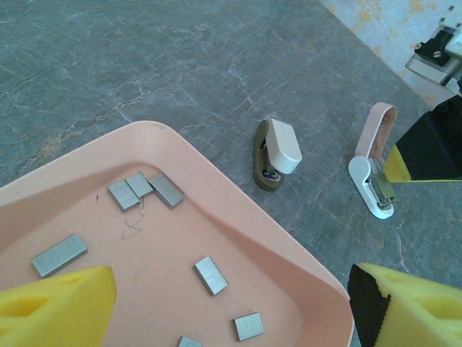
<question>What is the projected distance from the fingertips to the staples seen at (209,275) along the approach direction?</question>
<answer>Roughly 0.067 m ahead of the tips.</answer>
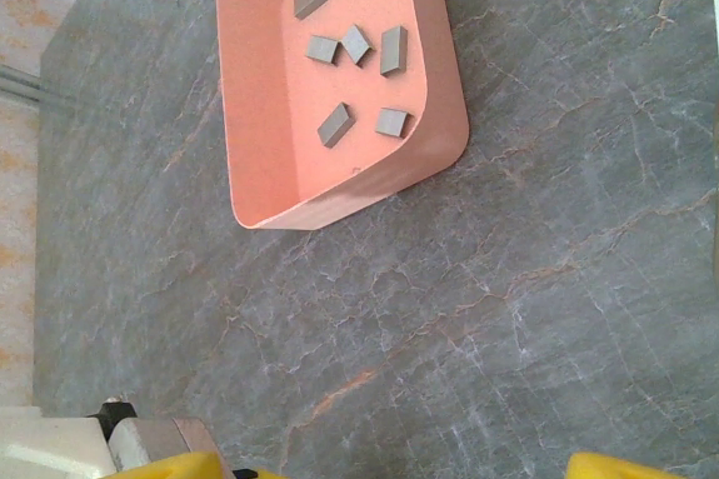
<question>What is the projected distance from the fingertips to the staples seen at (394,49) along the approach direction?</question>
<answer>Roughly 0.205 m ahead of the tips.</answer>
